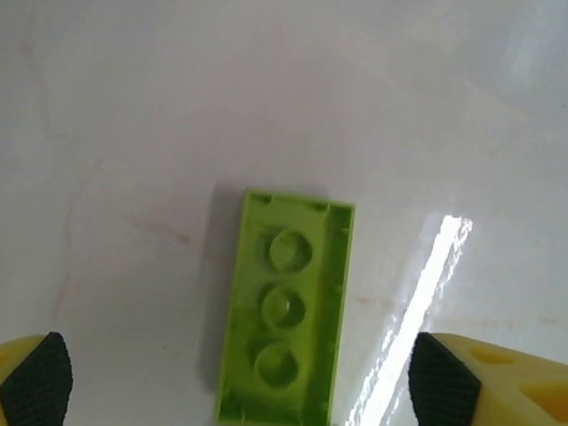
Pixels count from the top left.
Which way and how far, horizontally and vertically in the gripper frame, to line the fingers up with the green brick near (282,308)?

You'd move 1.3 cm right and 2.2 cm down.

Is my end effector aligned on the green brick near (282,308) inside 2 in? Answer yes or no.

yes

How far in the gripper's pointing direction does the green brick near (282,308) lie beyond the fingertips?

Around 4.0 cm to go.

